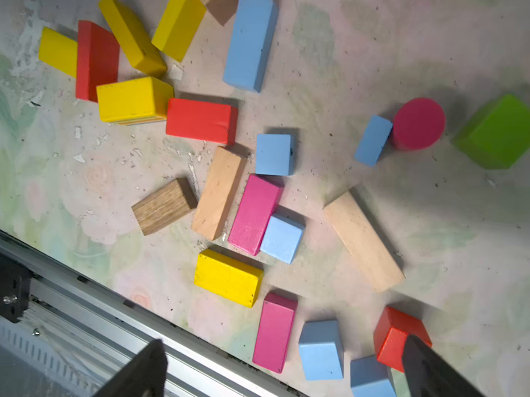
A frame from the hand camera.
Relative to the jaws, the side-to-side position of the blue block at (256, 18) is 19 millimeters to the left.
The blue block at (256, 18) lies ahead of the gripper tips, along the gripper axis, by 167 millimeters.
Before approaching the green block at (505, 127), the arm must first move 132 millimeters to the right and 59 millimeters up.
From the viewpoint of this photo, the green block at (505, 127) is 148 millimeters away.
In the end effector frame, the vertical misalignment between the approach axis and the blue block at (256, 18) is 119 millimeters up.
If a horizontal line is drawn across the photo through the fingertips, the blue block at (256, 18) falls above it.
